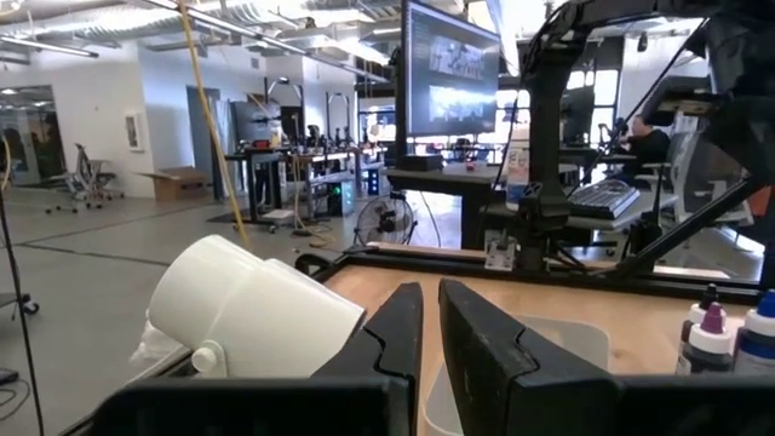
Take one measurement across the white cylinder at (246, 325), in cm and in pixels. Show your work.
Actual size ≈ 8.3 cm
Endpoints: (226, 363), (280, 266)
Apparent size = sqrt((280 - 226)^2 + (363 - 266)^2) = 111 px
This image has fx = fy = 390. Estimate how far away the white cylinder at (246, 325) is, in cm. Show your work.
Depth = focal length * actual size / apparent size = 390 * 8.3 / 111 = 29.2 cm
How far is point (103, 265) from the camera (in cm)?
350.0
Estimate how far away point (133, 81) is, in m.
5.59
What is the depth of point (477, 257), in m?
0.82
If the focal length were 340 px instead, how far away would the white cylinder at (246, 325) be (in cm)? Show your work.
Depth = focal length * actual size / apparent size = 340 * 8.3 / 111 = 25.4 cm
